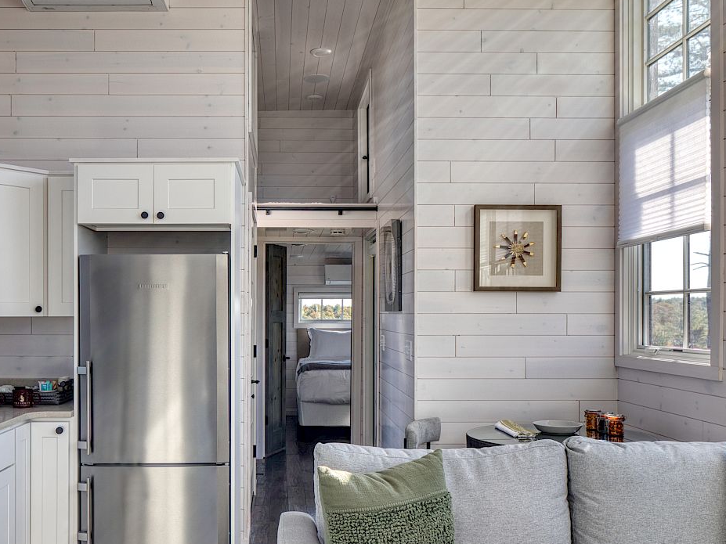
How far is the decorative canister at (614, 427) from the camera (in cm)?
297.1
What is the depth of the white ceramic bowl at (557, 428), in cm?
299.0
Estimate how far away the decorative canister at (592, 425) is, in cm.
304.5
